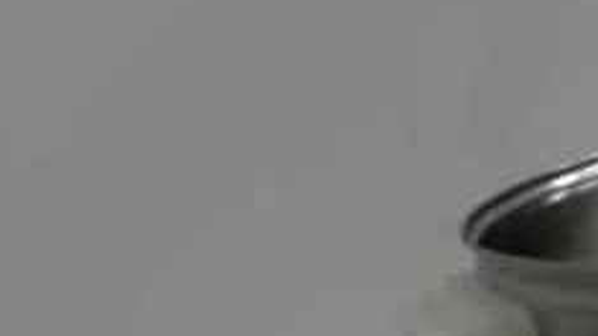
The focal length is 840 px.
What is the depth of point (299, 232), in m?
0.70
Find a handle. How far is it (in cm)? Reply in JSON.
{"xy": [464, 324], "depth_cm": 34.6}
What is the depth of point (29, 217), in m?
0.70
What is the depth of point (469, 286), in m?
0.38
